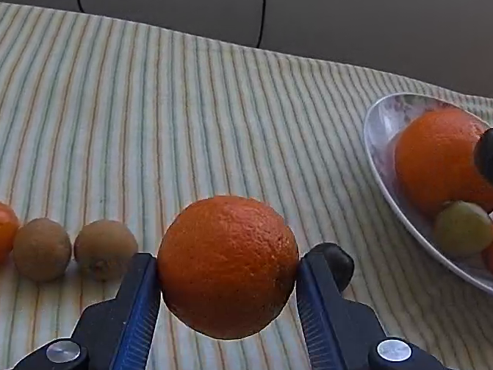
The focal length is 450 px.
Query: How do I get the striped cloth at <133, 109> to the location of the large orange at <227, 262>? Answer in camera directions: left/right, up/down, forward/back.
[A] 5.5 cm to the left / 4.8 cm down / 16.3 cm back [B] 5.5 cm to the right / 4.8 cm up / 16.3 cm back [C] 5.5 cm to the left / 4.8 cm up / 16.3 cm back [D] 5.5 cm to the right / 4.8 cm down / 16.3 cm back
Result: D
Query: Looking at this image, is the large orange at <227, 262> too wide for a gripper whose fingers open to 1 cm?
[A] No [B] Yes
Result: B
